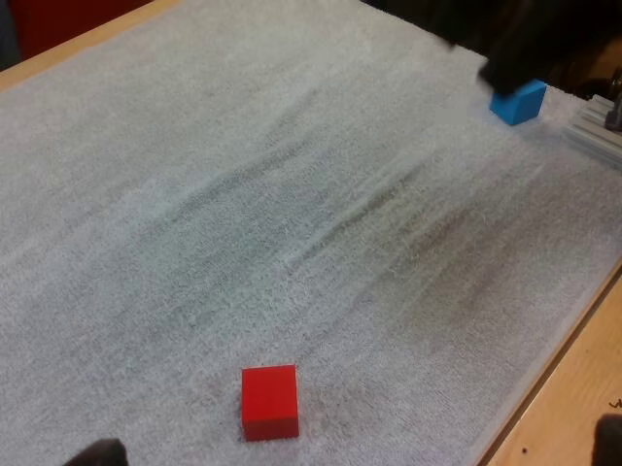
### Give the 3D distance separating the surface at (x=250, y=189) and the red cube at (x=269, y=400). (in millimeters) Just the number.
268

### The red cube at (x=269, y=400) — depth? (in millimeters) Just the number.
410

### The surface at (x=361, y=81) is further than the surface at (x=61, y=203) by how much? (in millimeters) Just the number.
146

### Next: the surface at (x=336, y=107) or the surface at (x=250, y=189), which is closer to the camera?
surface at (x=250, y=189)

### What distance separates the surface at (x=454, y=63) from the camera? (in millimeters) Just the number.
775

### Quick one: the surface at (x=423, y=32) or the surface at (x=115, y=300), which is farther out from the camera?
surface at (x=423, y=32)

